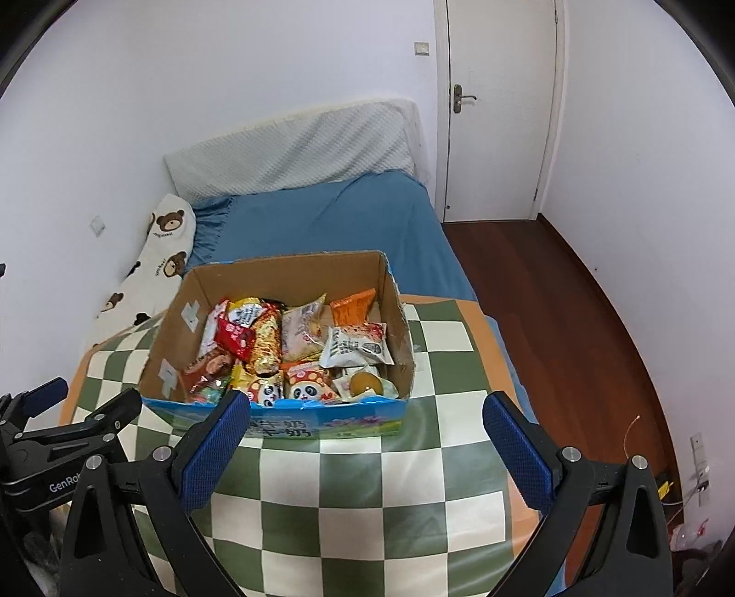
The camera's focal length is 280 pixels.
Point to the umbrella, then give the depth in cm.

Not in this picture

How far from the camera would you say the green-and-white table cover at (380,496) is? [cm] Just the number.

29.5

Let me check the distance from the point at (187,328) to the white door at (501,110). [cm] Just the number.

183.8

Could you work out the distance between the point at (414,115) and the box at (393,299)? [cm] Just the number.

139.9

